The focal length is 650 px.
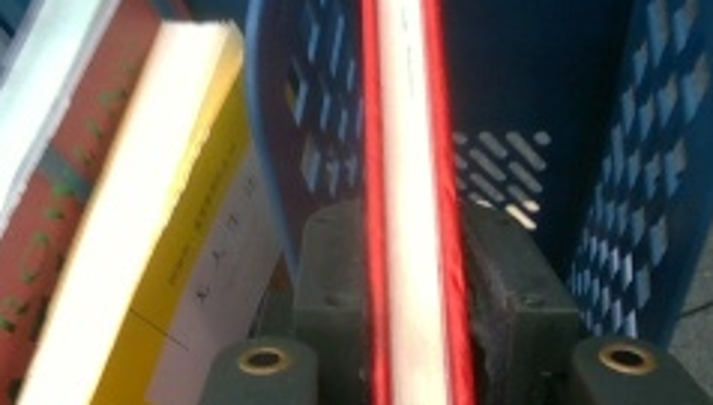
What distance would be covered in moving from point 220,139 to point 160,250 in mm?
37

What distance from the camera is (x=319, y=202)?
0.539 feet

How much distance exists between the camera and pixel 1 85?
0.536 feet

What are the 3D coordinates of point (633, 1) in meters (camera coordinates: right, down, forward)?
(0.080, -0.058, 0.188)

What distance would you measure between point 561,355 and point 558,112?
18.3 cm

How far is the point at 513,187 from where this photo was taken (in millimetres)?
292

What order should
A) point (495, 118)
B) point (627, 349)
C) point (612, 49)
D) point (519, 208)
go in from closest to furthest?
point (627, 349) → point (612, 49) → point (495, 118) → point (519, 208)

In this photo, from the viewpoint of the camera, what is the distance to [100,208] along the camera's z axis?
0.163m

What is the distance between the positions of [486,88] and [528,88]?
1.5 cm

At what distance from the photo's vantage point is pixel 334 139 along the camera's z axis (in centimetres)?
17.8

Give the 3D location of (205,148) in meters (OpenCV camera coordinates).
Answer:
(-0.040, -0.014, 0.173)

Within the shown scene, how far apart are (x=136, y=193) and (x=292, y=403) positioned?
4.53 inches

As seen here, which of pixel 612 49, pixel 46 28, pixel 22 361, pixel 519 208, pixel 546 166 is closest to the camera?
pixel 22 361

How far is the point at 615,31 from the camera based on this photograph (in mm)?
202

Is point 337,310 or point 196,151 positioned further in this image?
point 196,151

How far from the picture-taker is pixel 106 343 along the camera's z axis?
14.6 cm

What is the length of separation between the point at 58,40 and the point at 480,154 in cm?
16.8

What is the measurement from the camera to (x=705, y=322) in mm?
972

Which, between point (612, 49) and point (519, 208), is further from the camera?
point (519, 208)

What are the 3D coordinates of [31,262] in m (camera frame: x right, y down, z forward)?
(-0.077, 0.014, 0.152)

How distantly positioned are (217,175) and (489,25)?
10.0 cm

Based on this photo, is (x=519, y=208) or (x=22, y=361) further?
(x=519, y=208)

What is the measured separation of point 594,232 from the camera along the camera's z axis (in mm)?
250
